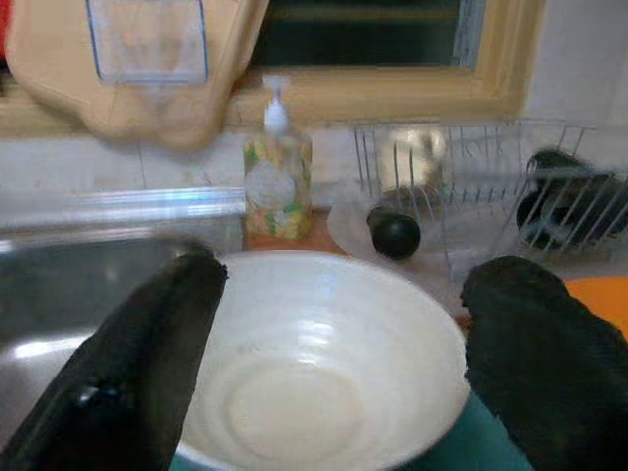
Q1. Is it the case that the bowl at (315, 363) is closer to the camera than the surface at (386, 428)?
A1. no

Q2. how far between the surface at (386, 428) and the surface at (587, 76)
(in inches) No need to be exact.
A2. about 26 inches

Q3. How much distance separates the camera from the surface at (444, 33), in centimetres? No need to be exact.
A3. about 64 centimetres

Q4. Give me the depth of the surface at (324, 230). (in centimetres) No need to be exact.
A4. about 50 centimetres

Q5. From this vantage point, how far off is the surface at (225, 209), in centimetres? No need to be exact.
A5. about 55 centimetres

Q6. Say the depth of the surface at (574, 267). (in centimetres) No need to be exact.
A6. about 39 centimetres

